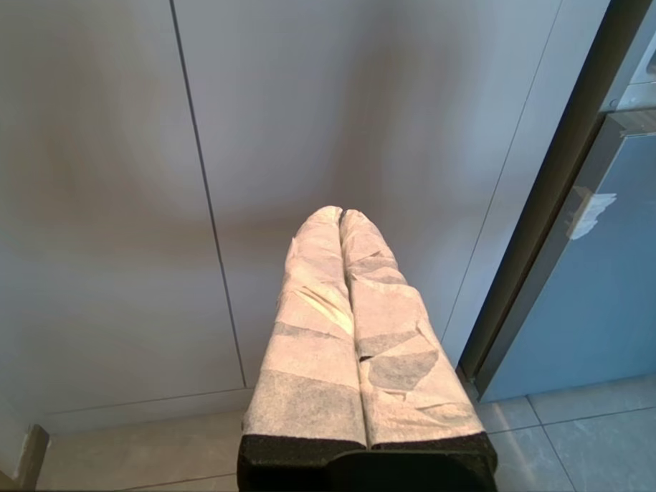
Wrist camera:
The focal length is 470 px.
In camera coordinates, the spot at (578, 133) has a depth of 691mm.
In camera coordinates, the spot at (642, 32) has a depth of 590mm.
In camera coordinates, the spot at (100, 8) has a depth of 441mm.
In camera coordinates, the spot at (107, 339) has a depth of 787mm.
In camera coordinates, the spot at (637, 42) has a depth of 598mm.
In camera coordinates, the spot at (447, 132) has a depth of 648mm.
